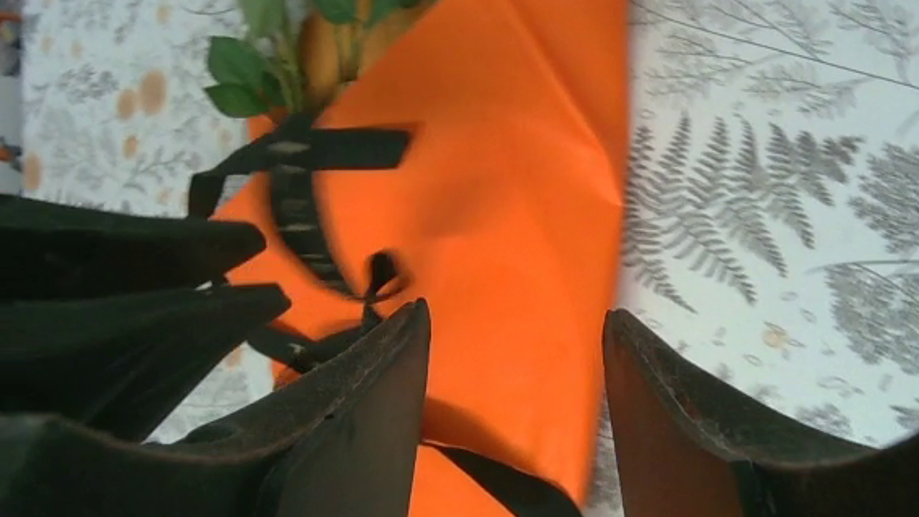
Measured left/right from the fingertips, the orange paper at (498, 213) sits one centimetre left.
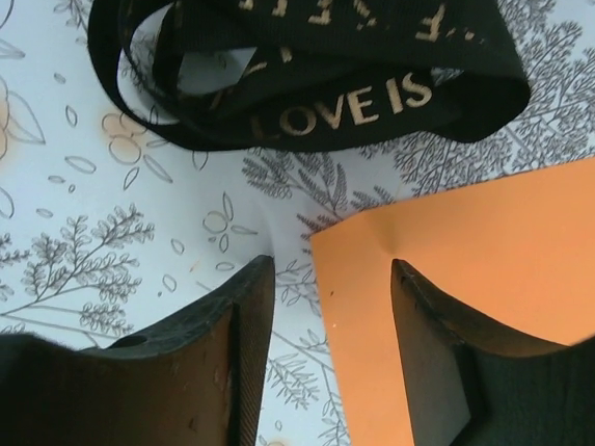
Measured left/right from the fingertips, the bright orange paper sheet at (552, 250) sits nine centimetres right.
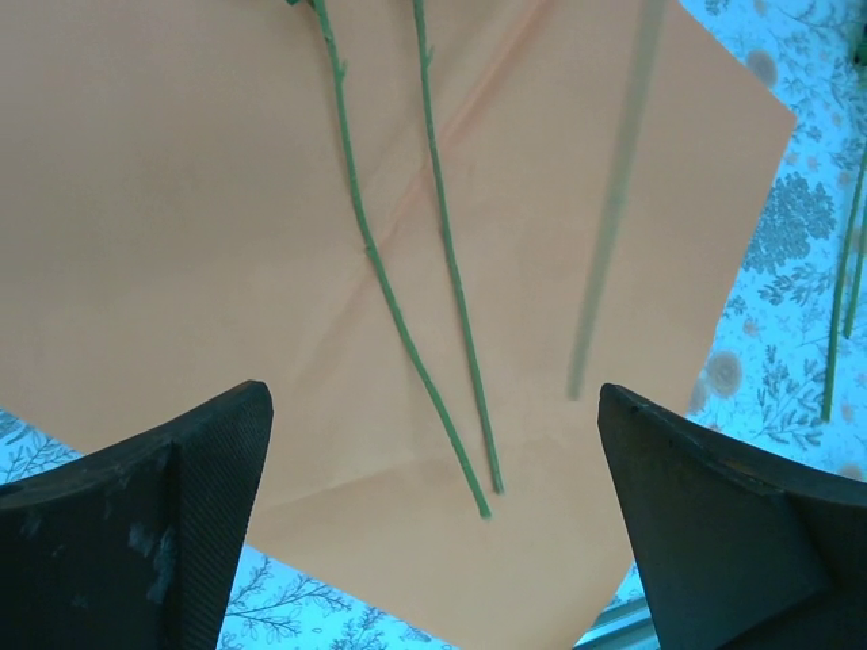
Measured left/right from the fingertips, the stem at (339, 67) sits seven centimetres left.
